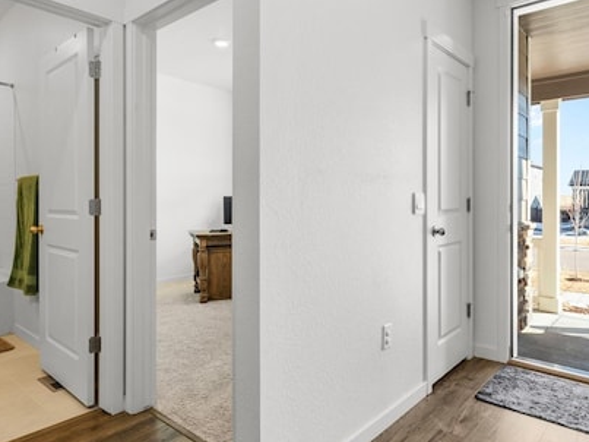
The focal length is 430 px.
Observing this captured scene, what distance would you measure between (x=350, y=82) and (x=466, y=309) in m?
1.90

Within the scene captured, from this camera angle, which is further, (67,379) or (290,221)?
(67,379)

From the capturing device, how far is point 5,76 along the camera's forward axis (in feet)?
12.6

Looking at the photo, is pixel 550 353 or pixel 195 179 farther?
pixel 195 179

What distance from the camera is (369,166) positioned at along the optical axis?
6.62 feet

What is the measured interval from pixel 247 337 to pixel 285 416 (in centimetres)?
34

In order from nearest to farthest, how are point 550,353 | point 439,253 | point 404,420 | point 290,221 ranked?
point 290,221 → point 404,420 → point 439,253 → point 550,353

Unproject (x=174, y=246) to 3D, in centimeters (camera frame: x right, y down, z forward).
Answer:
(-165, 34, 613)

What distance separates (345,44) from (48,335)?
2471mm

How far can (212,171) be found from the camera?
6.55 meters

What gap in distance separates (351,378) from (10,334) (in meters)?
3.16

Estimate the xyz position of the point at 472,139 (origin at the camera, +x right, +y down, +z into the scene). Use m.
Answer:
(1.26, -0.57, 2.99)

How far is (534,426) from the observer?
213cm

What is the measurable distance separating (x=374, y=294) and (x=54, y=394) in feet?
6.37

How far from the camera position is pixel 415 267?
7.83 feet

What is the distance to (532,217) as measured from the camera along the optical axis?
16.2 feet

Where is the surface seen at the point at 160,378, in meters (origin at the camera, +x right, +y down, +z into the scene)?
(-0.85, 0.99, 2.85)

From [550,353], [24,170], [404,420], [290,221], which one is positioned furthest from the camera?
[24,170]

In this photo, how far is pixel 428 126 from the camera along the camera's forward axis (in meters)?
2.45

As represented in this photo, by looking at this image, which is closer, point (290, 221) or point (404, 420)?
point (290, 221)

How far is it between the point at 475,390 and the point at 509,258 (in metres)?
0.92

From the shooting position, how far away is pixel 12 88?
378 centimetres

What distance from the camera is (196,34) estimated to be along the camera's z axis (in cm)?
432
